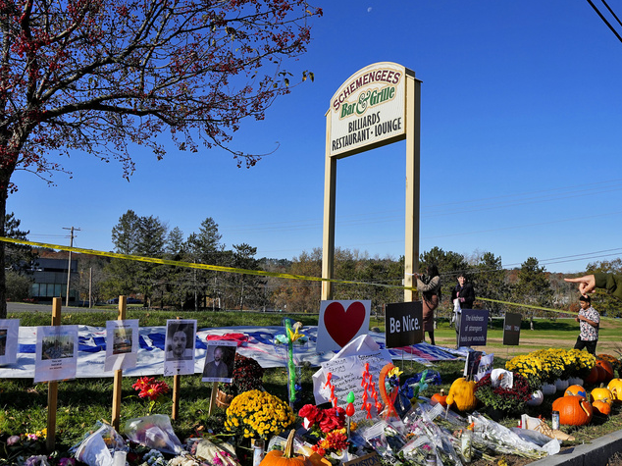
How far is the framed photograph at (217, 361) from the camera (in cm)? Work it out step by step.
Edges: (222, 340), (215, 382)
True size ≈ 35.8 cm
Size in the image = √((222 - 215)² + (382 - 340)²) = 43 px
Focal length ≈ 550 px
Distance = focal length × true size / size in the image = 550 × 35.8 / 43 = 457.9 cm
